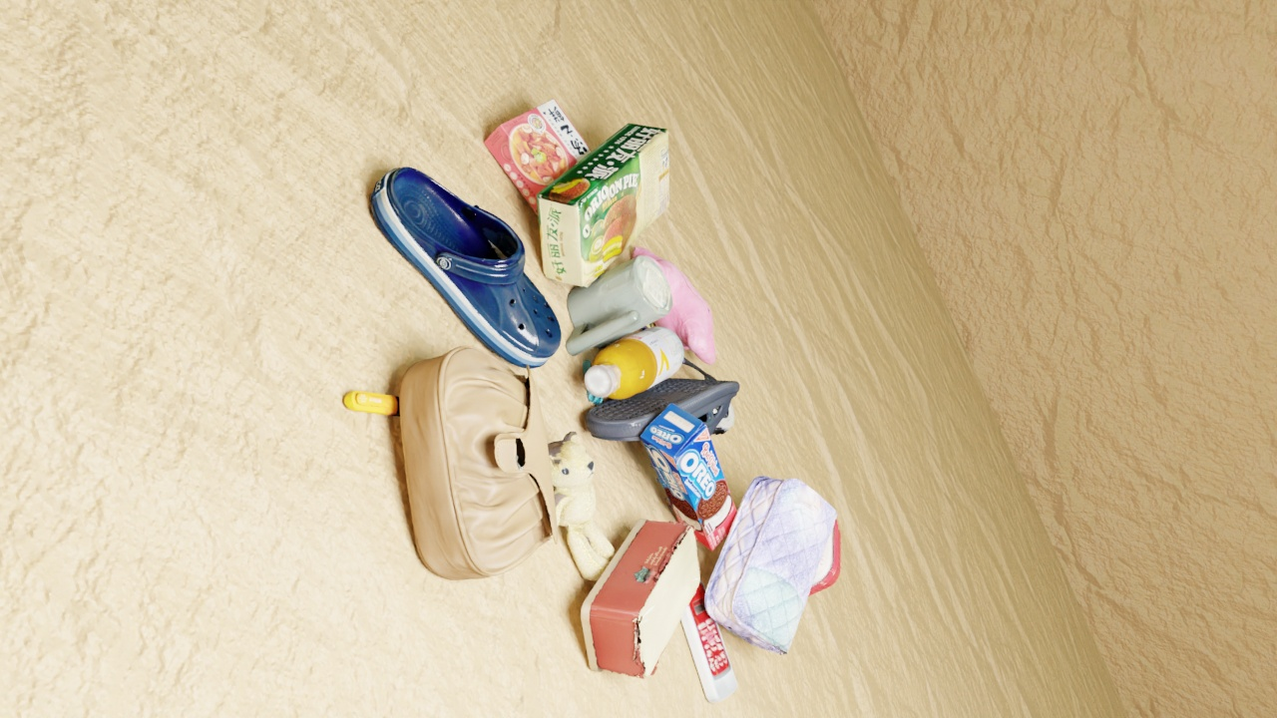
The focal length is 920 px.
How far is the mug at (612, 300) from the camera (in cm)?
110.3
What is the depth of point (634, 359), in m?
1.06
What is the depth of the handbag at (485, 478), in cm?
82.6
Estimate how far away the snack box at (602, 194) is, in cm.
113.7
